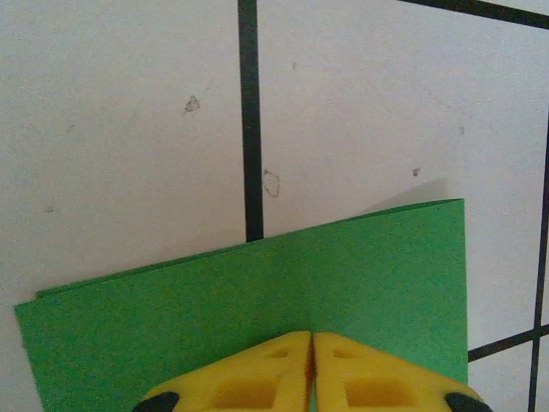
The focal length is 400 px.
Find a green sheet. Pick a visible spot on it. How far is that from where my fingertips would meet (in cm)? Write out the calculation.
Where the fingertips would meet: pixel (309, 350), depth ~ 9.4 cm
Green sheet: pixel (377, 279), depth ~ 9.6 cm
Forward = object depth - fingertip depth = 9.6 - 9.4 = 0.2 cm
Right of the fingertips ~ 1.7 cm
Down from the fingertips ~ -1.6 cm
Total distance = sqrt(forward**2 + right**2 + down**2) = sqrt(0.2**2 + 1.7**2 + (-1.6)**2) = 2.3 cm
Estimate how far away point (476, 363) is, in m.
0.122
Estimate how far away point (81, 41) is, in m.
0.067
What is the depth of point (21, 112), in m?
0.064
